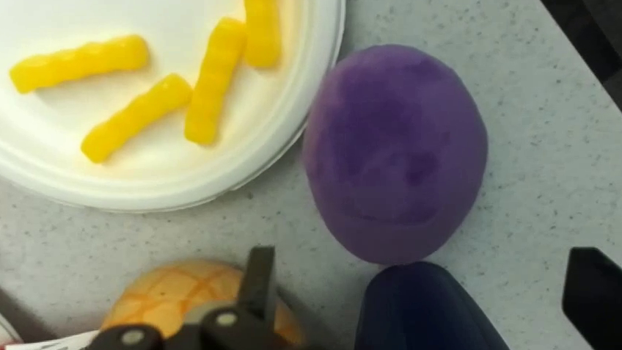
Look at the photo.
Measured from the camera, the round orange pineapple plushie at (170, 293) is 221 millimetres away.
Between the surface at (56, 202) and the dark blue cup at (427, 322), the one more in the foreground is the dark blue cup at (427, 322).
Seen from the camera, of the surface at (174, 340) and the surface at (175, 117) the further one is the surface at (175, 117).
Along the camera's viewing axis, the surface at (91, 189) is 228 millimetres out.
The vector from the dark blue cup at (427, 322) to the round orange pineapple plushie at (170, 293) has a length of 107 millimetres.
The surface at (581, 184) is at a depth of 250 millimetres.
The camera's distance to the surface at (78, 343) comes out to 251 millimetres.
